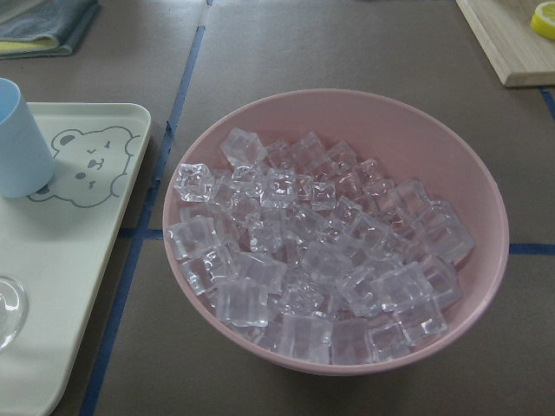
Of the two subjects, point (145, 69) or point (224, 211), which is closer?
point (224, 211)

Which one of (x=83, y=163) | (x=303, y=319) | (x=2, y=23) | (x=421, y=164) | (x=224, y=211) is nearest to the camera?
(x=303, y=319)

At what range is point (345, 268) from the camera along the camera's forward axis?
0.828ft

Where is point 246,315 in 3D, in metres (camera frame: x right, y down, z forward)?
(-0.017, 0.056, 0.215)

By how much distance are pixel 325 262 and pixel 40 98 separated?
1.289 feet

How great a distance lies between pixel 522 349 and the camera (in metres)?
0.280

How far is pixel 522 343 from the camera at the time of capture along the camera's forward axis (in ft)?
0.927

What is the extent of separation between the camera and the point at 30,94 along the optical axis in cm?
45.8

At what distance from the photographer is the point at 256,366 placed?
27.9cm

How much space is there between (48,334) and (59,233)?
9.0cm

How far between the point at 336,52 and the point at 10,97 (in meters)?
0.345

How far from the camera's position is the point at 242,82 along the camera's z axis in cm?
45.8

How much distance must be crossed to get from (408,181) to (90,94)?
0.361 m

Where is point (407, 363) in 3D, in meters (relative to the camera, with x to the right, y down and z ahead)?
(0.060, 0.071, 0.187)

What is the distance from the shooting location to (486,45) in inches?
18.59

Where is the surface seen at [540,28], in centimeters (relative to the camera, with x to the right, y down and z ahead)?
(30.4, -21.1, 46.3)

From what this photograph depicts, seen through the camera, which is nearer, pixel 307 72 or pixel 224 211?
pixel 224 211

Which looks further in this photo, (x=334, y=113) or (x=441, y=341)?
(x=334, y=113)

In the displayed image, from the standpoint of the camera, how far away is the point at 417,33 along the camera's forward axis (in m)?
0.505

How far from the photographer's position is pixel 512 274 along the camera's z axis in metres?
0.313

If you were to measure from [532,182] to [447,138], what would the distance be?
0.489 feet

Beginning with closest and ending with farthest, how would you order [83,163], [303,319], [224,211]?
[303,319]
[224,211]
[83,163]

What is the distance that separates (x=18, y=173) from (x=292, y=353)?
29.2 centimetres
